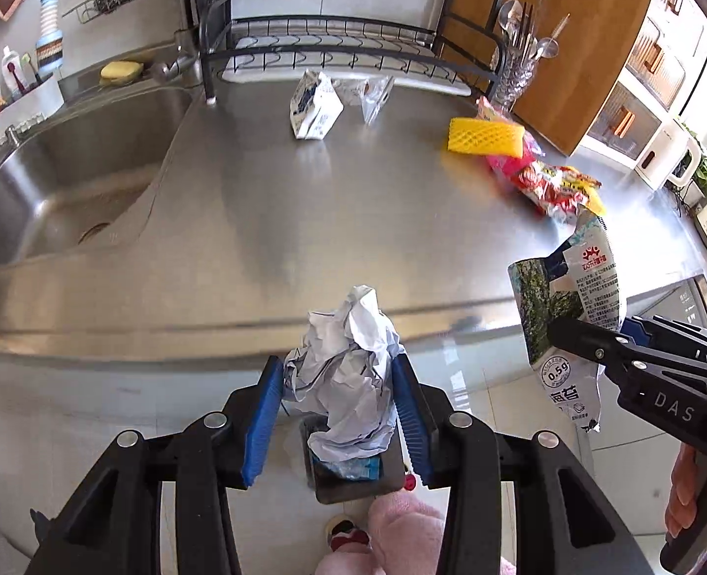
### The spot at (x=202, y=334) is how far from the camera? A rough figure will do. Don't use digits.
Eighteen centimetres.

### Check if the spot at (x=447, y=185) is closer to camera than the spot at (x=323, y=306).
Nope.

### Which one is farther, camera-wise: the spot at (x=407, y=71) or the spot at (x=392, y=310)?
The spot at (x=407, y=71).

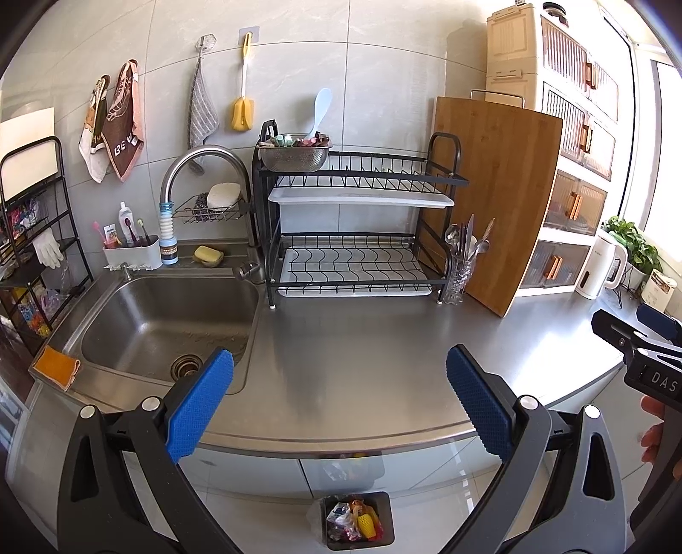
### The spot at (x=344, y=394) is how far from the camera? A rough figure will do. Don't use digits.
Forty-one centimetres.

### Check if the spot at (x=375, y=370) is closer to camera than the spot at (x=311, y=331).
Yep.

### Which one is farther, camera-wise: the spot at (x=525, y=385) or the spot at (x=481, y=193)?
The spot at (x=481, y=193).

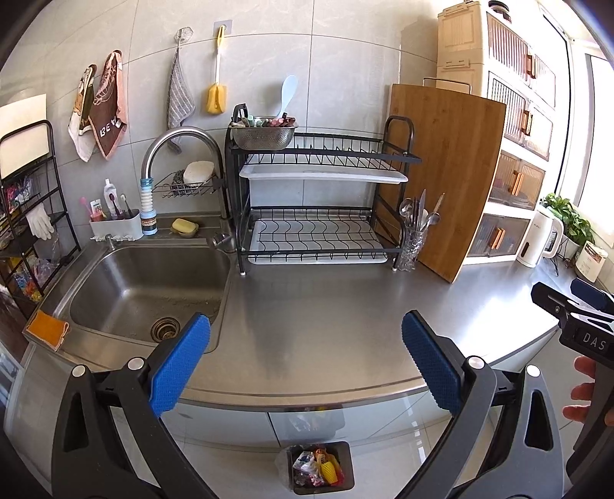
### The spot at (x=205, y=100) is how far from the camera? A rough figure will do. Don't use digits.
Fifty-five centimetres.

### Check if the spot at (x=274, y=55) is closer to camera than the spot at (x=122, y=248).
Yep.

